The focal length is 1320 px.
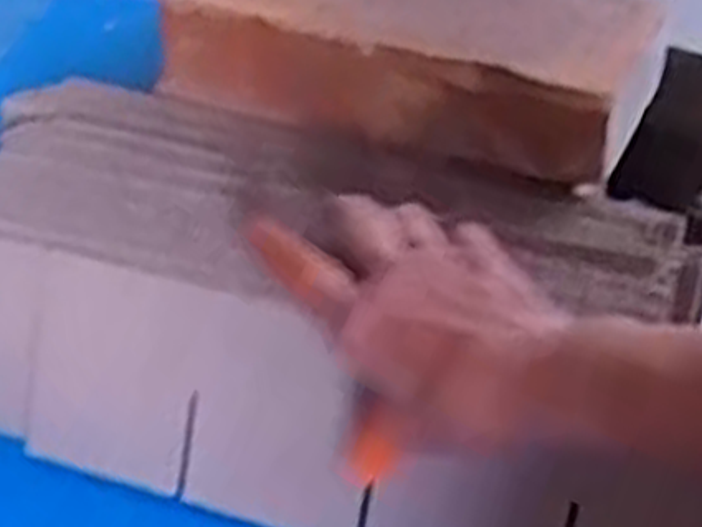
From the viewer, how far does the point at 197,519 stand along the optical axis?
60.7 cm

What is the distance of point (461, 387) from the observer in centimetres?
48.3

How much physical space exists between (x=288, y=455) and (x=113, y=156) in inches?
7.81

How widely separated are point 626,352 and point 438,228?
13.5cm

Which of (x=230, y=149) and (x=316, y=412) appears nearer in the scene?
(x=316, y=412)

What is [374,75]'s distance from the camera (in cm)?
65.9

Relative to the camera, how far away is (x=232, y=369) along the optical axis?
58.7 centimetres

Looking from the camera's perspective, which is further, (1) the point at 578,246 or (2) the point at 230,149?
(2) the point at 230,149

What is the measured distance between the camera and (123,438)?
62.5 cm

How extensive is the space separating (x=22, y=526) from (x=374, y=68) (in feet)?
0.898

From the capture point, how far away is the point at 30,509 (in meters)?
0.614

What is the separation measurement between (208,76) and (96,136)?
0.068 metres

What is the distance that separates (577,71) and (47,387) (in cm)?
30.3

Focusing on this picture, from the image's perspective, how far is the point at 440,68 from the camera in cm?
64.1

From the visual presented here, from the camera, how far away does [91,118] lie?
715 millimetres

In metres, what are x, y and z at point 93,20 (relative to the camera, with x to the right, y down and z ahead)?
(-0.198, -0.187, 1.020)

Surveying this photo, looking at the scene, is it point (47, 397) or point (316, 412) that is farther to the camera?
point (47, 397)

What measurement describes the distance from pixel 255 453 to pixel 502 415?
16.2 cm

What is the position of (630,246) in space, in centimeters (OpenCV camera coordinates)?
(13.4, -0.8, 63.1)

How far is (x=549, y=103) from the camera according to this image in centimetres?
61.6

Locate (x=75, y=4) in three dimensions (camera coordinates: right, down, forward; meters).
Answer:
(-0.216, -0.203, 1.040)
